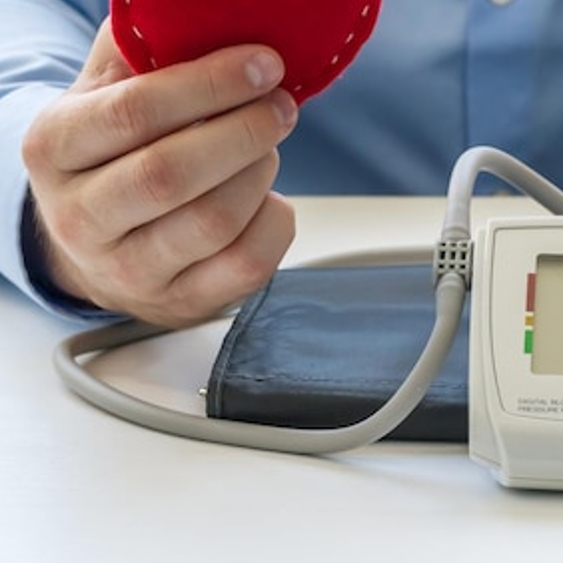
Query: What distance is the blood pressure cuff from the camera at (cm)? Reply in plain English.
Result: From the look of it, the blood pressure cuff is 83.2 centimeters from the camera.
